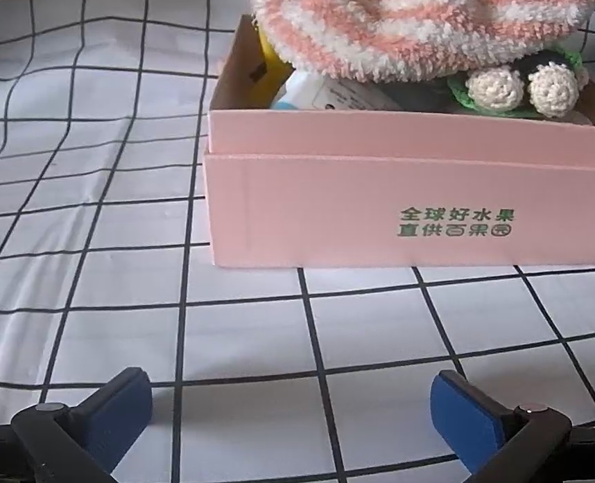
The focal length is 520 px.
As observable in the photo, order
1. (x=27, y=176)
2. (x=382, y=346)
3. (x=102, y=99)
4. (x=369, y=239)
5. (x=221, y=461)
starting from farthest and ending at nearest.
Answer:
(x=102, y=99), (x=27, y=176), (x=369, y=239), (x=382, y=346), (x=221, y=461)

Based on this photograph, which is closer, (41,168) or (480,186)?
(480,186)

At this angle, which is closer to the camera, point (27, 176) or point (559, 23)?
point (559, 23)

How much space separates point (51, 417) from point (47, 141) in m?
0.279

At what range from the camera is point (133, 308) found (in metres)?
0.193

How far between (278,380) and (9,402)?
0.093 meters

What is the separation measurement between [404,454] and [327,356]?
4.5 centimetres

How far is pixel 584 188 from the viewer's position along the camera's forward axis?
194mm

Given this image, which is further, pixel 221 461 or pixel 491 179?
pixel 491 179

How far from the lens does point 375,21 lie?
19.0 cm

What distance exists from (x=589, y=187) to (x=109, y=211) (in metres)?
0.222

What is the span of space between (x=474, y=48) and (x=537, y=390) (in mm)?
128

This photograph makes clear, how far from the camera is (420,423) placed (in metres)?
0.152

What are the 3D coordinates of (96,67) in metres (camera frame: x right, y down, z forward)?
(-0.138, -0.121, 0.329)

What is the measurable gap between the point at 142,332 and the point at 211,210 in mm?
52

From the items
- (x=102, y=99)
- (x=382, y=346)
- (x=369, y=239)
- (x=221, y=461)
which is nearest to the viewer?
(x=221, y=461)

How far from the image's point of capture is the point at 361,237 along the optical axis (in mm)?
204

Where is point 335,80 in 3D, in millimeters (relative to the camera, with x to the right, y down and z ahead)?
(15, -65, 203)

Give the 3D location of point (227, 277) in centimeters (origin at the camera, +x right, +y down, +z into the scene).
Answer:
(-2.8, 1.4, 20.9)

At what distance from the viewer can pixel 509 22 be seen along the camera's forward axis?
184mm

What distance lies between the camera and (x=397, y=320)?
0.190 meters

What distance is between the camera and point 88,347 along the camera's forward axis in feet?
0.574

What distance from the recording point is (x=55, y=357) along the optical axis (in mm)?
170
